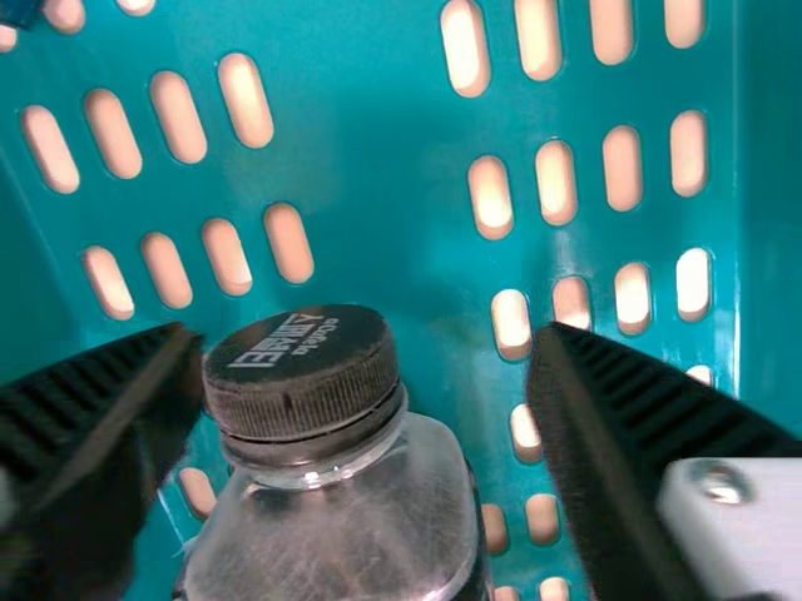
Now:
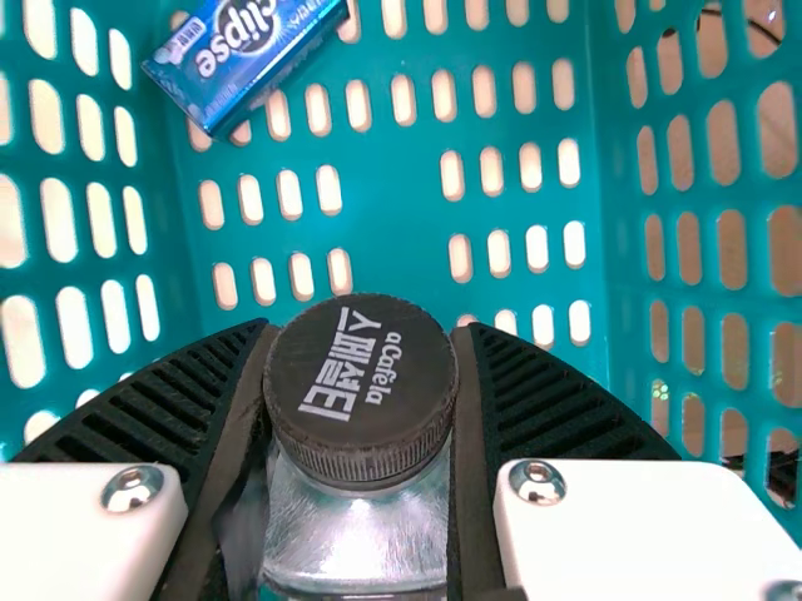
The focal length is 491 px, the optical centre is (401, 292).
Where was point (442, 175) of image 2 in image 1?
[446, 55]
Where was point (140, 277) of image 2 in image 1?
out of view
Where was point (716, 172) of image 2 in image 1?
out of view
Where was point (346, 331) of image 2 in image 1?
moved
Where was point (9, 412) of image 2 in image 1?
out of view
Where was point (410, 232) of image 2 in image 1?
[398, 164]
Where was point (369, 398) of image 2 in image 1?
moved
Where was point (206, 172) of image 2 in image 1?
[27, 93]
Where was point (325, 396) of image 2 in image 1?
moved
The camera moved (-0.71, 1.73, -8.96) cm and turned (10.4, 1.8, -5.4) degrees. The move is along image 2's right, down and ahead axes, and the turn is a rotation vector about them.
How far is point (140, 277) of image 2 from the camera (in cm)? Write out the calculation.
Same point in image 1: out of view, so can't triangulate
Depth: about 18.8 cm
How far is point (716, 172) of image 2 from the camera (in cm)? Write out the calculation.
Same point in image 1: out of view, so can't triangulate
Depth: about 16.0 cm
